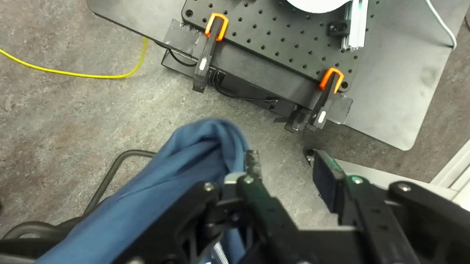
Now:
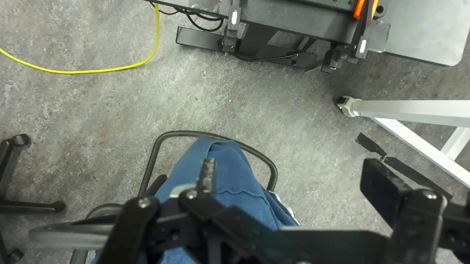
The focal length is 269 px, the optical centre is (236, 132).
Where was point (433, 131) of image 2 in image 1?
hidden
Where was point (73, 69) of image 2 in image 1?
[50, 67]
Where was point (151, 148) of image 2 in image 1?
[112, 163]
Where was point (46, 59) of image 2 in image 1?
[24, 51]
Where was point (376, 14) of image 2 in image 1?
[340, 88]
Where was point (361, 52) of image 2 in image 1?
[319, 122]
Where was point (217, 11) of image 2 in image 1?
[191, 52]
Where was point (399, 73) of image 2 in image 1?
[369, 138]
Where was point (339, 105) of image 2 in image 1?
[308, 157]
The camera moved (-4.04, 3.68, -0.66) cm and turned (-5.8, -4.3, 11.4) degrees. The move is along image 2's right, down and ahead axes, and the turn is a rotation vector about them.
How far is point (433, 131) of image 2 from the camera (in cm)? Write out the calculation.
Match in image 1: hidden, so can't triangulate
Estimated depth ≈ 133.9 cm
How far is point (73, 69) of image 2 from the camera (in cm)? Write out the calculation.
Match in image 1: (50, 67)
Lens distortion: small
Without the rotation = (50, 67) rotated by (5.8, 4.3, -11.4) degrees = (63, 77)
Shift in x = 63 − 73 = -10 px
Pixels from centre = 63 − 236 = -173 px
Depth = (focal length × move right − pixels from centre × move ahead) / shift = (269 × (-4.04) − (-173) × (-0.66)) / (-10) = (-1086.76 − 114.18) / (-10) = -1200.94 / (-10) = 120.1 cm
